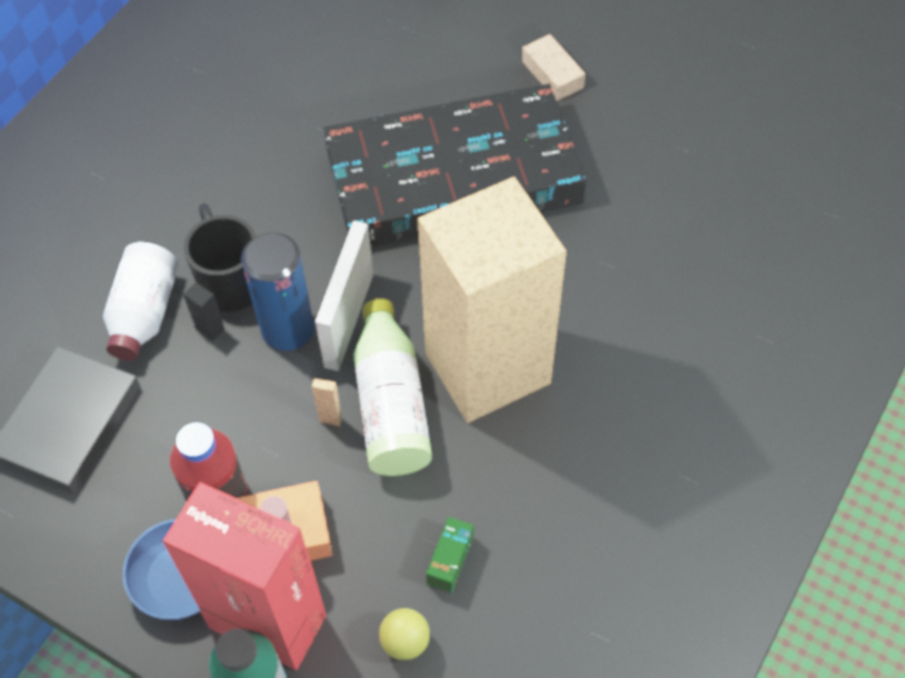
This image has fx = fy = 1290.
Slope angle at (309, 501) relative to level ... 0 degrees
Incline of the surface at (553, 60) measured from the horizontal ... 0 degrees
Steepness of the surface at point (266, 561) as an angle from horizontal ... 0 degrees
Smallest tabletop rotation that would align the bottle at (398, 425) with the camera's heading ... 8 degrees
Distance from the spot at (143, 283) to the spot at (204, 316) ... 2.8 inches
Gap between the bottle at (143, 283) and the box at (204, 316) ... 1.1 inches
